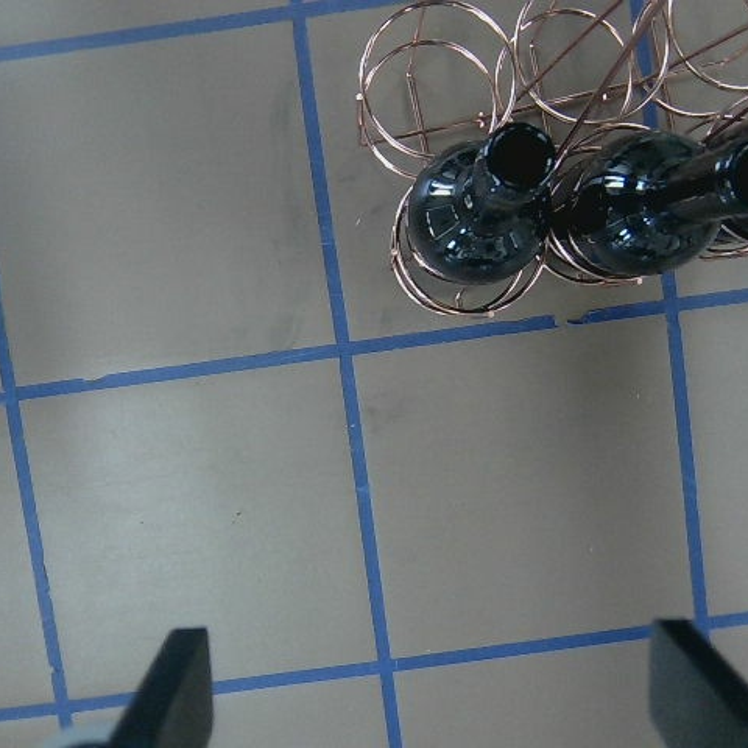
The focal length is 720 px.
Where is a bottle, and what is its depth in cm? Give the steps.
Pixel: (650, 203)
Opposite edges: (633, 135), (707, 247)
Span in pixels = sqrt((707 - 633)^2 + (247 - 135)^2) = 134 px
Actual span: about 6.6 cm
Distance = focal length * actual span / span in pixels = 720 * 6.6 / 134 = 35.5 cm
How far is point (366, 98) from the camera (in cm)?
50.5
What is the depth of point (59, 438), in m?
0.53
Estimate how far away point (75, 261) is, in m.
0.52
